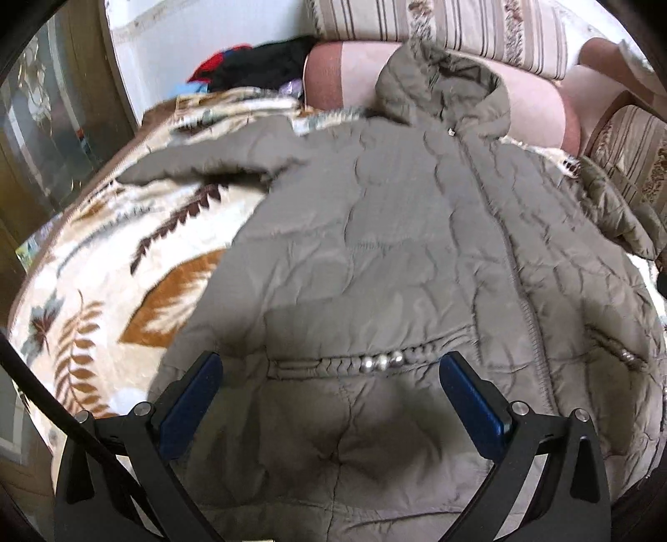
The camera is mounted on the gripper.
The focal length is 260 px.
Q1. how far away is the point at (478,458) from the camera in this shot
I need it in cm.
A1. 9.7 centimeters

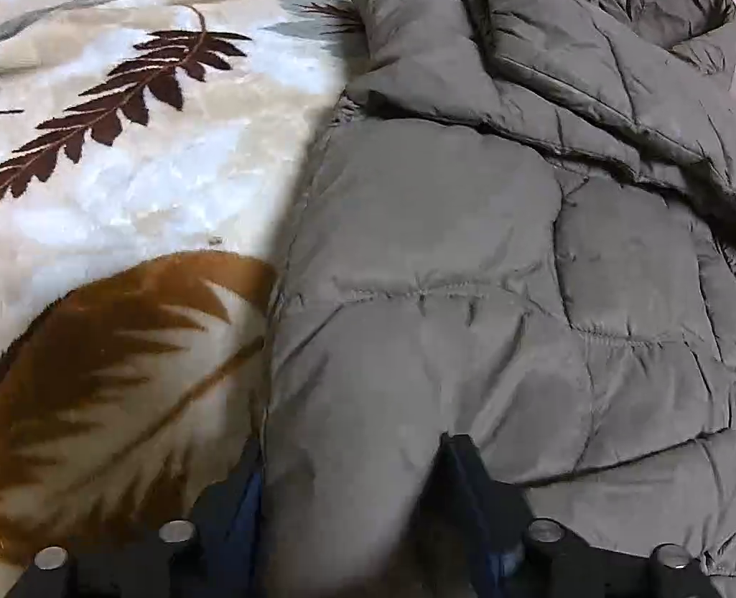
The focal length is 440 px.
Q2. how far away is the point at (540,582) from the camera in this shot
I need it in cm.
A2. 6.0 centimeters

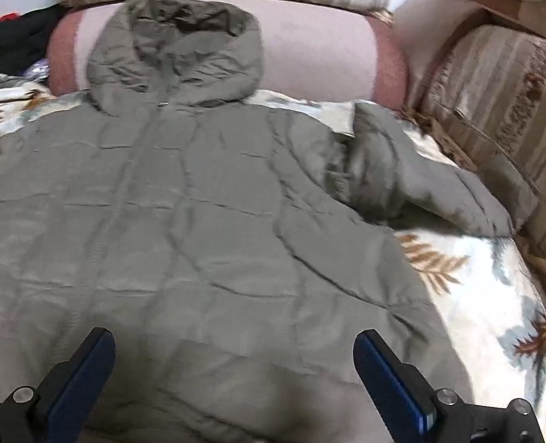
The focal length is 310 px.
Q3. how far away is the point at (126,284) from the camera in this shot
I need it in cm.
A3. 19.0 centimeters

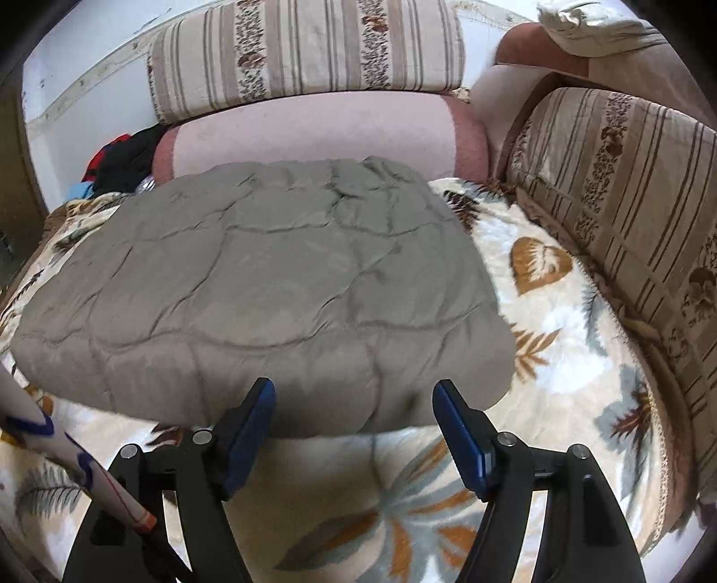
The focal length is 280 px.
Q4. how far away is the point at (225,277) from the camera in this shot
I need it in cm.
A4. 16.2 centimeters

